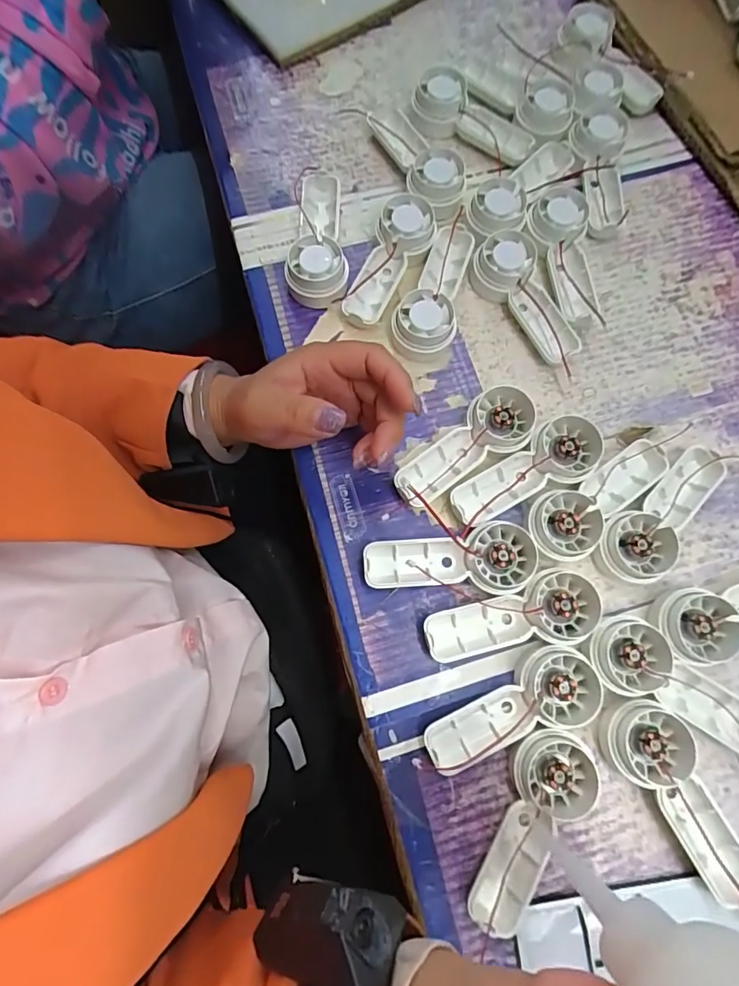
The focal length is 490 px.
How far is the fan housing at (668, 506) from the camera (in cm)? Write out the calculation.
Opposite edges: (698, 445), (620, 580)
Actual span ≈ 10.6 cm
Span in the image = √((698 − 620)² + (580 − 445)²) = 156 px
Distance from the camera = focal length × actual span / span in the image = 490 × 10.6 / 156 = 33.3 cm
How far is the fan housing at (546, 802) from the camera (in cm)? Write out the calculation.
Opposite edges: (570, 733), (503, 939)
Actual span ≈ 12.6 cm
Span in the image = √((570 − 503)² + (939 − 733)²) = 217 px
Distance from the camera = focal length × actual span / span in the image = 490 × 12.6 / 217 = 28.5 cm
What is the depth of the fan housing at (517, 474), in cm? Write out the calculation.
Opposite edges: (462, 523), (595, 426)
Actual span ≈ 11.5 cm
Span in the image = √((595 − 462)² + (523 − 426)²) = 165 px
Distance from the camera = focal length × actual span / span in the image = 490 × 11.5 / 165 = 34.2 cm
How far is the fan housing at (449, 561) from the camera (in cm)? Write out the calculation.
Opposite edges: (362, 557), (539, 558)
Actual span ≈ 11.7 cm
Span in the image = √((539 − 362)² + (558 − 557)²) = 177 px
Distance from the camera = focal length × actual span / span in the image = 490 × 11.7 / 177 = 32.4 cm
